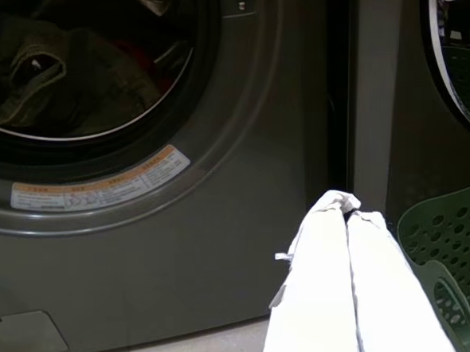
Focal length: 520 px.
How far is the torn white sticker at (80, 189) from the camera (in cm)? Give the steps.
True size ≈ 24.6 cm
Edge pixels: (12, 207), (189, 162)
Apparent size = √((189 - 12)² + (207 - 162)²) = 183 px
Depth = focal length · true size / apparent size = 520 · 24.6 / 183 = 69.9 cm
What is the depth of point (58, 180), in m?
0.703
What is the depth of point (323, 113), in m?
0.712
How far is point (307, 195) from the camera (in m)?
0.780
